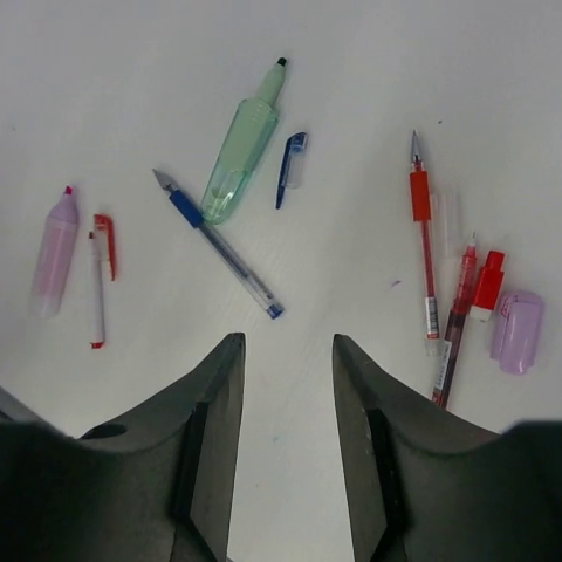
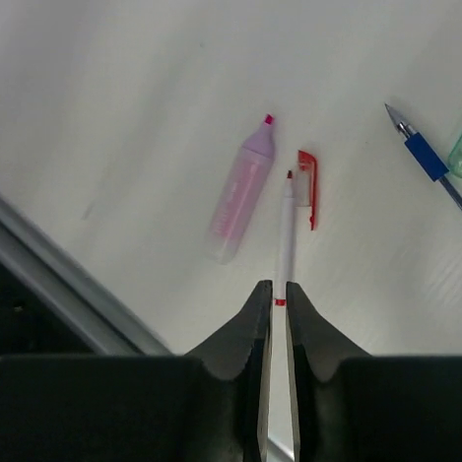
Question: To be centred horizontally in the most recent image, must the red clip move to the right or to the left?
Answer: left

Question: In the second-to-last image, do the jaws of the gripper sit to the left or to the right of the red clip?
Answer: right

